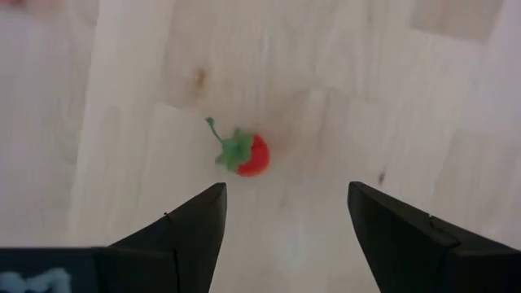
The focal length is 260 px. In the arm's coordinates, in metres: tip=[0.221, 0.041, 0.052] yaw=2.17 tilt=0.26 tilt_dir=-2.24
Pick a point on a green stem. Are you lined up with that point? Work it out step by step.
Green stem: pixel (243, 152)
Where the gripper would land: (285, 165)
Gap right in the image ~ -0.027 m
Gap up in the image ~ 0.009 m
Image right, in the arm's axes = (cos(yaw), sin(yaw)) = (cos(2.17), sin(2.17)) = (-0.564, 0.826)
Image up, in the arm's axes = (-sin(yaw), cos(yaw)) = (-0.826, -0.564)
Move = gap right * image right + gap up * image up = -0.027 * (-0.564, 0.826) + 0.009 * (-0.826, -0.564) = (0.008, -0.027) m
Target = tip + move = (0.221, 0.041) + (0.008, -0.027) = (0.229, 0.014) m
Distance to move = sqrt(0.008**2 + (-0.027)**2) = 0.028 m
Lined up (within 0.02 m)? 0.028 >= 0.02, so no
